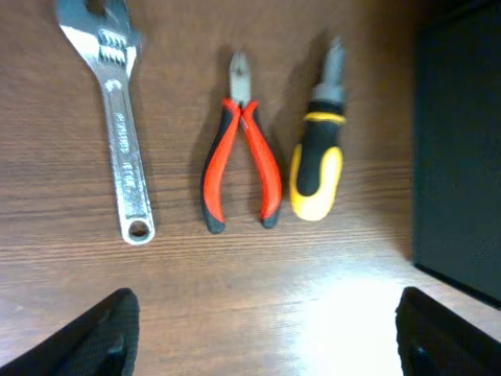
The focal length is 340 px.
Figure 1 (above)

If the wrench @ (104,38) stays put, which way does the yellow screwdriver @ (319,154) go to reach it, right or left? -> left
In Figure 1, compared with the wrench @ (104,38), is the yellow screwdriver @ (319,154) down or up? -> down
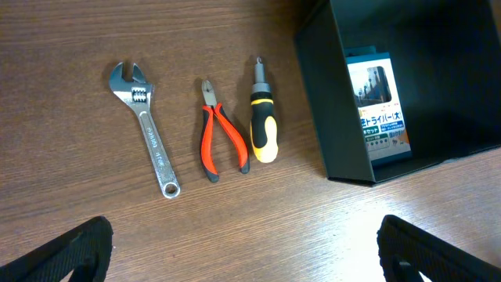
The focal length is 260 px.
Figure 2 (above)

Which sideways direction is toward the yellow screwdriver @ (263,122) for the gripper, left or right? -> right
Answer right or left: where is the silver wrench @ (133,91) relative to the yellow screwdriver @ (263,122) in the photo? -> left
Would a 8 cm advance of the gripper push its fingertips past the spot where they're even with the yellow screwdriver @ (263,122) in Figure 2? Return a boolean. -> false
